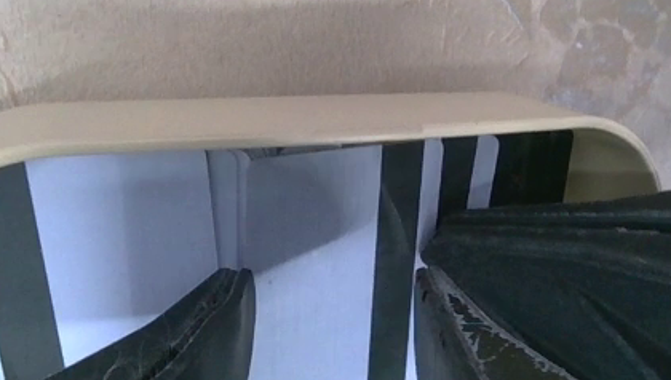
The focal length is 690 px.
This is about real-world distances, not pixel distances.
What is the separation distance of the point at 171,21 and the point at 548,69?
0.115 meters

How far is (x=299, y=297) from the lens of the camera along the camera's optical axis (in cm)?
16.3

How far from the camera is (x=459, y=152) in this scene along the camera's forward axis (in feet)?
0.561

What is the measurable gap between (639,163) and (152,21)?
0.126 m

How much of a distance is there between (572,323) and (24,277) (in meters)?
0.118

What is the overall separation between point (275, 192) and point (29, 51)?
60 millimetres

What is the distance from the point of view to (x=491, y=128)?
152mm

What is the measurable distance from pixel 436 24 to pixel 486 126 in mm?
48

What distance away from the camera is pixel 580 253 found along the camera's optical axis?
0.146 metres

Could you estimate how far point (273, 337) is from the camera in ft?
0.541

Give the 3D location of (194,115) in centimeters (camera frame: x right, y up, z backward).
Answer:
(-2.9, 1.6, -14.4)

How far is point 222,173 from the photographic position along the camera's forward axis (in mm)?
144

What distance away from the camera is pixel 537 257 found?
15.3cm

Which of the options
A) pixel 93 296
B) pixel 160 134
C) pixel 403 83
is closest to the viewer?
pixel 160 134

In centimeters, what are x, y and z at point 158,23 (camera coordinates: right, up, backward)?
(-4.0, 3.8, -15.6)

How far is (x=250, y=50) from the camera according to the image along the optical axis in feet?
0.548

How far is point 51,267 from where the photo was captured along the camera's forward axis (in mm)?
145

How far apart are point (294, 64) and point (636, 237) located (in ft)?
0.296

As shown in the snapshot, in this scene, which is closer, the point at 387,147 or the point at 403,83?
the point at 387,147

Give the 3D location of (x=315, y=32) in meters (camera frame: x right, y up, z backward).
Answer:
(-0.005, 0.040, -0.173)

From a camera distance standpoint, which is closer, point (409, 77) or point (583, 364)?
point (583, 364)

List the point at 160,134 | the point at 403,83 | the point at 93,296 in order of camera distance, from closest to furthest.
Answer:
1. the point at 160,134
2. the point at 93,296
3. the point at 403,83

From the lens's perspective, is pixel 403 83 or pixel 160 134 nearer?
pixel 160 134
